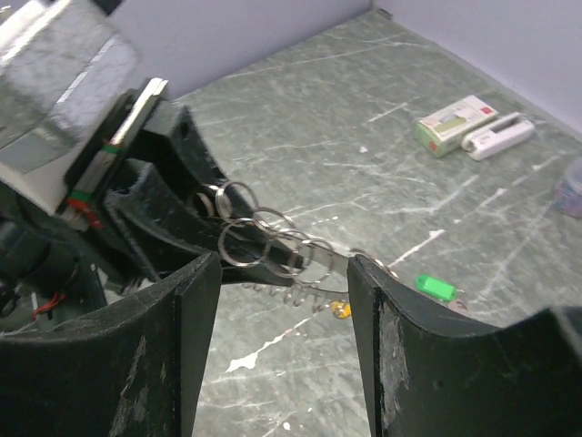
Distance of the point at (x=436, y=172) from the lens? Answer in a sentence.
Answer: It's about 53.3 centimeters away.
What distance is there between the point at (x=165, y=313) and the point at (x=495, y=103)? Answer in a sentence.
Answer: My estimate is 66.3 centimeters.
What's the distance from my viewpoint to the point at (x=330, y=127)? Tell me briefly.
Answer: About 60.7 centimeters.
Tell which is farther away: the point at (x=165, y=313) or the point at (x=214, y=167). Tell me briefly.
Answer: Looks like the point at (x=214, y=167).
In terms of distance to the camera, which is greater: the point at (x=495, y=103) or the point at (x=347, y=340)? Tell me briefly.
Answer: Farther: the point at (x=495, y=103)
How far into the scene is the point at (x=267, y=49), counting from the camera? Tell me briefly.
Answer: Looks like 75.5 centimeters.
